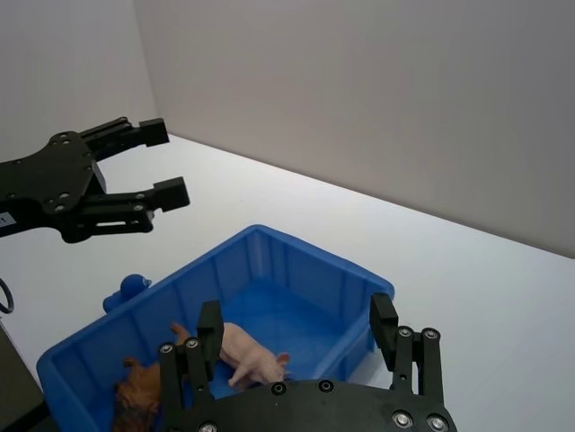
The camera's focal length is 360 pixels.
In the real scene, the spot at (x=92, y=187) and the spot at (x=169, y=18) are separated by 656 millimetres, point to point.
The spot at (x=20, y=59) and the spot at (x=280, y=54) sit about 498 millimetres from each other.
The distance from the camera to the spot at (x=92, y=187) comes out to 222 millimetres.
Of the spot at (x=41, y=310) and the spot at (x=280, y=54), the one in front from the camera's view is the spot at (x=41, y=310).
